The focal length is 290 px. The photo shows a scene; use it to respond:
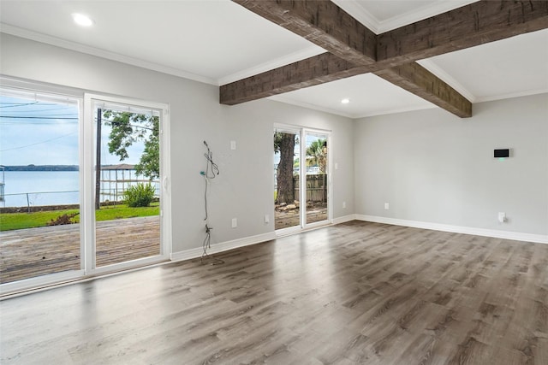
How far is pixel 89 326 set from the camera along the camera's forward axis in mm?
2342

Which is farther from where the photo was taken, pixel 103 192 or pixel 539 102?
pixel 539 102

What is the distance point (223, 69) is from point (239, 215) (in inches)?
87.6

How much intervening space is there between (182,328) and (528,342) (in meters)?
2.54

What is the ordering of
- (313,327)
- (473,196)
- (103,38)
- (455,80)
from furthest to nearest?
(473,196)
(455,80)
(103,38)
(313,327)

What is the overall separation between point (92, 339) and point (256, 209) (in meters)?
3.14

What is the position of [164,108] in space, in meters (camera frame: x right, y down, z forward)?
(-1.46, -0.98, 3.93)

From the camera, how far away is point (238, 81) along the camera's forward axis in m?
4.15

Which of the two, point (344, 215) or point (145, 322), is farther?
point (344, 215)

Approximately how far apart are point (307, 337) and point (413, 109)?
18.2ft

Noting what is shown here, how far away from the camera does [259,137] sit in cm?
508

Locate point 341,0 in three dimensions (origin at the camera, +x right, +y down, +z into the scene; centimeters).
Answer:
(52, -141, 227)

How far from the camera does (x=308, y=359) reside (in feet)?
6.29

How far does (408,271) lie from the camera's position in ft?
11.7

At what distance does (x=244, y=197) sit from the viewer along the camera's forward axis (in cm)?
486

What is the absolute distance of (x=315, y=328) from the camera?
2.29 meters

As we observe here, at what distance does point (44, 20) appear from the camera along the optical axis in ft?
8.73

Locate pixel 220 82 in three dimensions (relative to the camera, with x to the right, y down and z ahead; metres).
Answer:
(-0.80, -1.49, 4.38)

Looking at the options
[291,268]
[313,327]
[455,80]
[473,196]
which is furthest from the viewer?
[473,196]

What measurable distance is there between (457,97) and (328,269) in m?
3.60

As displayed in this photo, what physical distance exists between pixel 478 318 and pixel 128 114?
4.27m

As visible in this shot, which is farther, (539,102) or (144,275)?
(539,102)

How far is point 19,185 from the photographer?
3.03 metres
